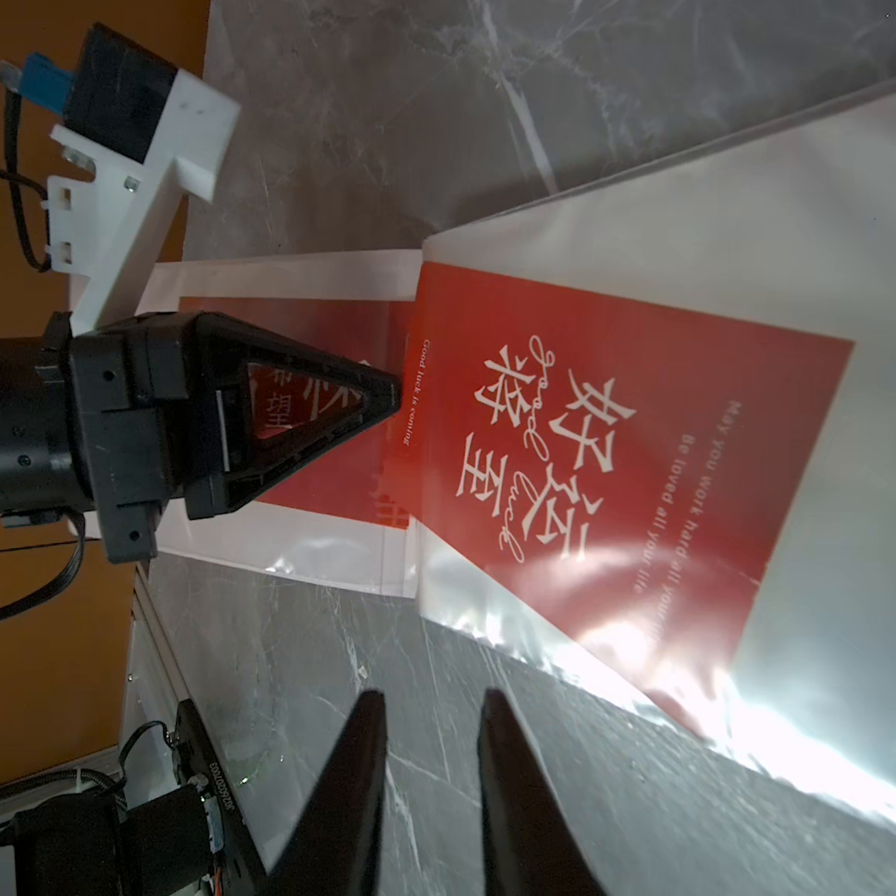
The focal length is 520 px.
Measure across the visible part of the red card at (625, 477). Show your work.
Physical span ~ 13.6 cm
Edges: (405, 392), (777, 537)
Span in pixels = sqrt((777 - 405)**2 + (537 - 392)**2) = 399 px
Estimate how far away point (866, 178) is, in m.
0.12
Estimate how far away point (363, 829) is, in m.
0.07
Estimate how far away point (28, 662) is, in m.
0.61
